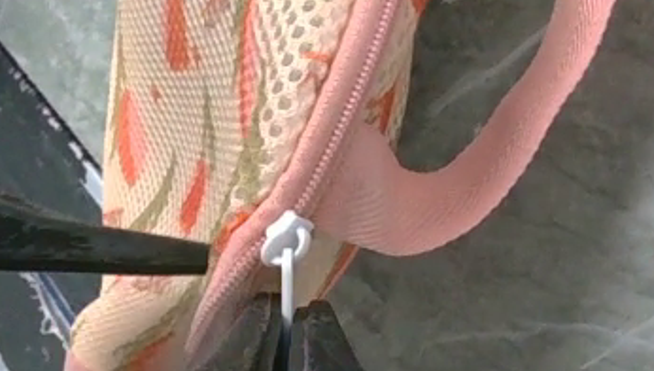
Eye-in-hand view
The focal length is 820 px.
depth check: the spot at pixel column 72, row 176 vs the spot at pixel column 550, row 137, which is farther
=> spot at pixel column 72, row 176
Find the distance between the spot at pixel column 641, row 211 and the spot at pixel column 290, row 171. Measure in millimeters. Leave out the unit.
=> 90
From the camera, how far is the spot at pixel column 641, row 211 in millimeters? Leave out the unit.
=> 184
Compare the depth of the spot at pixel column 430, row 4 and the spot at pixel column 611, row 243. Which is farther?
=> spot at pixel column 430, row 4
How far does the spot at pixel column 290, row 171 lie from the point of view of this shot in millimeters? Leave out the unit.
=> 138
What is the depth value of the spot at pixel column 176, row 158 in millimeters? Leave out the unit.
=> 181
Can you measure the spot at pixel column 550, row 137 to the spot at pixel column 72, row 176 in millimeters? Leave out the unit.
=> 220
